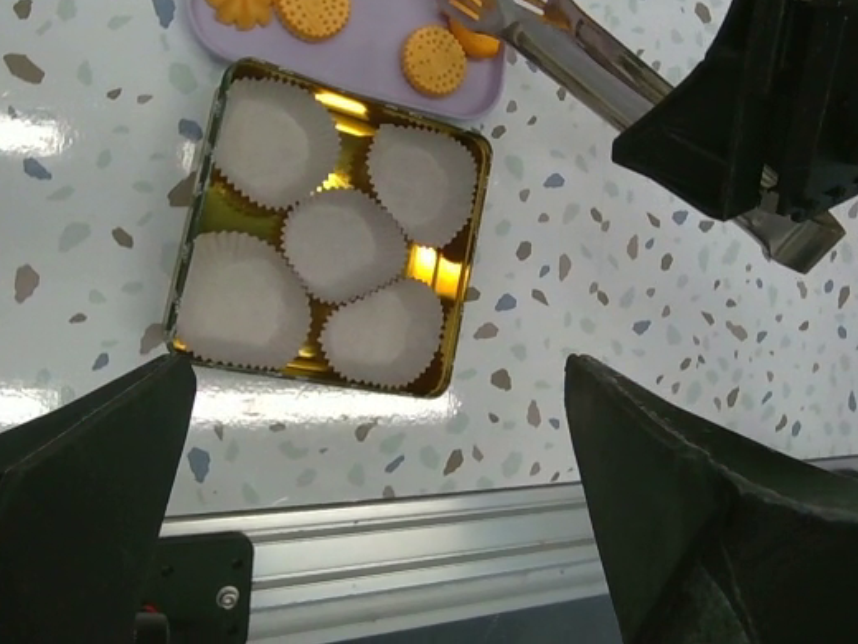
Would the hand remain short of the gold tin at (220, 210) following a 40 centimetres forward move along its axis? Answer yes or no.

No

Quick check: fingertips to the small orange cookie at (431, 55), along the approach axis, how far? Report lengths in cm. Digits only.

31.6

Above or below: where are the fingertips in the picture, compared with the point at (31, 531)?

Above

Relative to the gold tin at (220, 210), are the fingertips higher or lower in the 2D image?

Lower

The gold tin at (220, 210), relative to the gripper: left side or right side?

left

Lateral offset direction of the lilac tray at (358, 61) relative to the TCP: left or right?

left

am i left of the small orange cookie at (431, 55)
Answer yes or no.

Yes

